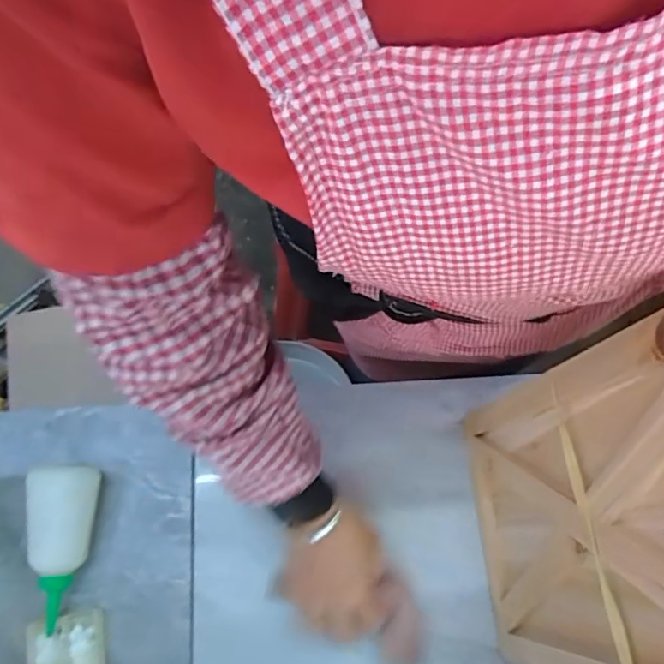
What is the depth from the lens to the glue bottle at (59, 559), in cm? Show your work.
Edge pixels: (50, 466), (50, 636)
Actual size parallel to the image plane ≈ 16.7 cm
Apparent size = 636 − 466 = 170 px
Focal length ≈ 520 px
Depth = focal length × actual size / apparent size = 520 × 16.7 / 170 = 51.1 cm
